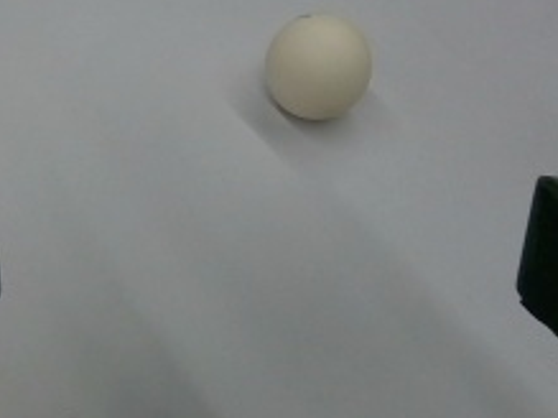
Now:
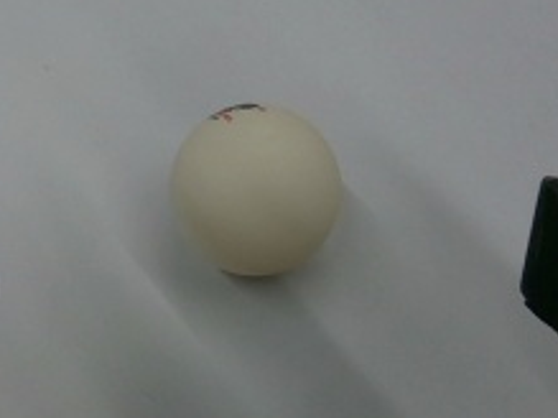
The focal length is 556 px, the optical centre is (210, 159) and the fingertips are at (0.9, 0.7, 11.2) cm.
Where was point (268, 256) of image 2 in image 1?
[321, 104]
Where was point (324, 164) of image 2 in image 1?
[364, 50]
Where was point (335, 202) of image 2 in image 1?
[365, 80]
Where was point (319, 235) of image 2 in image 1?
[356, 93]
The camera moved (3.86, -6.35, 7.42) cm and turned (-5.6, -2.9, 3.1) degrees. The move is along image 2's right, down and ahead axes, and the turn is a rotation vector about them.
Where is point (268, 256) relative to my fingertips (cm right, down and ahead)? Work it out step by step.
Same point in image 1: (321, 104)
Lens distortion: small
With the camera's turn undone = (321, 104) rotated by (5.6, 2.9, -3.1) degrees = (348, 41)
Shift in y = 41 - 256 = -215 px
Pixels from centre = 41 - 159 = -118 px
Depth = (focal length * move down - pixels from centre * move ahead) / shift = (556 * (-6.35) - (-118) * 7.42) / (-215) = (-3530.6 - (-875.56)) / (-215) = -2655.04 / (-215) = 12.3 cm
Right of the camera = (x - centre x) * depth / focal length = (268 - 210) * 12.3 / 556 = 1.3 cm
Down from the camera = (y - centre y) * depth / focal length = (256 - 159) * 12.3 / 556 = 2.1 cm
Offset = (right, down, depth) - fingertips = (1.3, 2.1, 12.3) - (0.9, 0.7, 11.2) = (0.4, 1.4, 1.1) cm
Between the fingers? maybe
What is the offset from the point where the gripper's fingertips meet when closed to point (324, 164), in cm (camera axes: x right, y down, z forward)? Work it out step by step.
Same point in image 1: (364, 50)
Lens distortion: small
With the camera's turn undone = (364, 50) rotated by (5.6, 2.9, -3.1) degrees = (391, -19)
Shift in y = -19 - 164 = -183 px
Pixels from centre = -19 - 159 = -178 px
Depth = (focal length * move down - pixels from centre * move ahead) / shift = (556 * (-6.35) - (-178) * 7.42) / (-183) = (-3530.6 - (-1320.76)) / (-183) = -2209.84 / (-183) = 12.1 cm
Right of the camera = (x - centre x) * depth / focal length = (324 - 210) * 12.1 / 556 = 2.5 cm
Down from the camera = (y - centre y) * depth / focal length = (164 - 159) * 12.1 / 556 = 0.1 cm
Offset = (right, down, depth) - fingertips = (2.5, 0.1, 12.1) - (0.9, 0.7, 11.2) = (1.6, -0.6, 0.9) cm
Between the fingers? maybe
